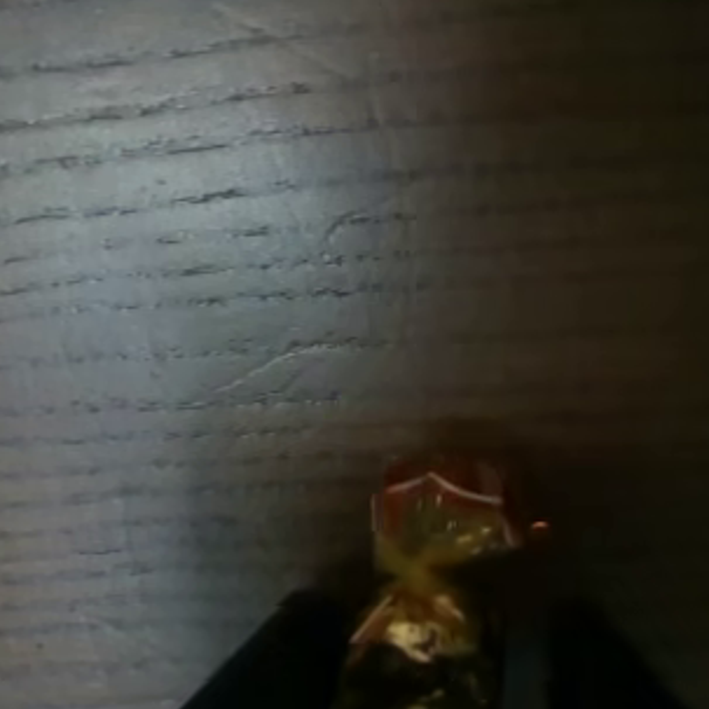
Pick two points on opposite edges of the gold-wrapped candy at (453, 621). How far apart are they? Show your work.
Real size: about 1.5 cm
Edges: (373, 608), (500, 629)
Size in the image = sqrt((500 - 373)^2 + (629 - 608)^2) = 129 px
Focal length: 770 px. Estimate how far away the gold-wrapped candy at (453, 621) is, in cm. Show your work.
Distance from the camera = focal length * real size / size in the image = 770 * 1.5 / 129 = 9.0 cm
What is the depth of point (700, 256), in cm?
9.0
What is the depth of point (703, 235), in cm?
8.9
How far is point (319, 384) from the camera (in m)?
0.092
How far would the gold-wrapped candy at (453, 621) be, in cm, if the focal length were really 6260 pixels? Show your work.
Distance from the camera = focal length * real size / size in the image = 6260 * 1.5 / 129 = 72.8 cm
